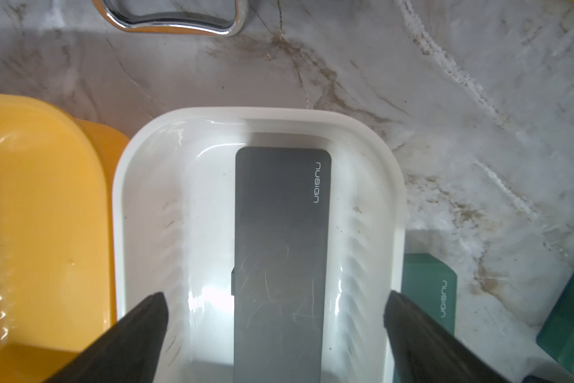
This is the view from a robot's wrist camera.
**Along the approach direction, how far must the gripper still advance to reach the yellow tub at <21, 190>? Reply in plain English.**
The axial distance from the jaws to the yellow tub at <21, 190> is 10 centimeters.

**how far is the yellow tub at <21, 190> off the gripper centerline, left or right? Reply in plain English.**
The side offset from the fingertips to the yellow tub at <21, 190> works out to 22 centimeters to the left.

